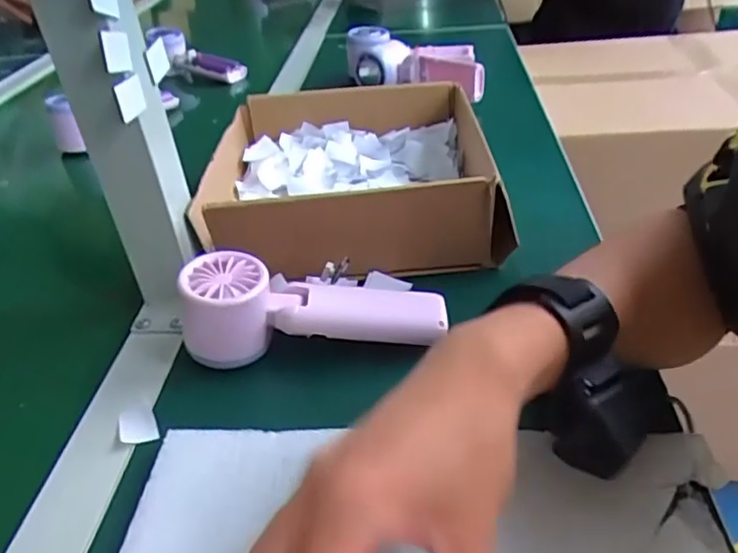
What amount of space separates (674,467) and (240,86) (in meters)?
0.722

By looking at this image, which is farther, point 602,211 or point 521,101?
point 602,211

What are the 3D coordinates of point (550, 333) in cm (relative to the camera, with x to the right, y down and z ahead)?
(8.1, 2.5, 27.2)

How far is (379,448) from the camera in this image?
22.3cm

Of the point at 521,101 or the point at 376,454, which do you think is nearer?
the point at 376,454

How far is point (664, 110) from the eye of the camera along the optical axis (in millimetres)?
1006

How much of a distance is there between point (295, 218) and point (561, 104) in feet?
2.204

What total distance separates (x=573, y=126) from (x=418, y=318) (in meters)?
0.721

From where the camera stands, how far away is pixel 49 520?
31.2cm

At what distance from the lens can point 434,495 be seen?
0.716ft

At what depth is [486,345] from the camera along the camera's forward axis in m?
0.272

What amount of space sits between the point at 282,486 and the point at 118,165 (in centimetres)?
21.9

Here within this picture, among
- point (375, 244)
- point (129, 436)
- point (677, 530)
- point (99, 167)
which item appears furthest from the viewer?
point (375, 244)

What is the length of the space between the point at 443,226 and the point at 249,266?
138mm

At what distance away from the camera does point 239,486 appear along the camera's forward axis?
30.5 centimetres

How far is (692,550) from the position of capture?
26.5cm

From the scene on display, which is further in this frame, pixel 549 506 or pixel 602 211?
pixel 602 211

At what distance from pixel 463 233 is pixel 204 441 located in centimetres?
22.2

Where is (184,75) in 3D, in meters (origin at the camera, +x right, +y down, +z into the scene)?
(-0.262, -0.285, 0.867)

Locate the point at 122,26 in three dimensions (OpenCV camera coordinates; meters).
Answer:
(-0.136, -0.138, 0.338)

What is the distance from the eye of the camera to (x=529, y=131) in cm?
80.4

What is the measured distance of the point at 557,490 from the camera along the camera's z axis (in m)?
0.294

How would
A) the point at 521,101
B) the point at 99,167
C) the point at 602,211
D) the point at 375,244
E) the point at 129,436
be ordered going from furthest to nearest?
the point at 602,211 → the point at 521,101 → the point at 375,244 → the point at 99,167 → the point at 129,436
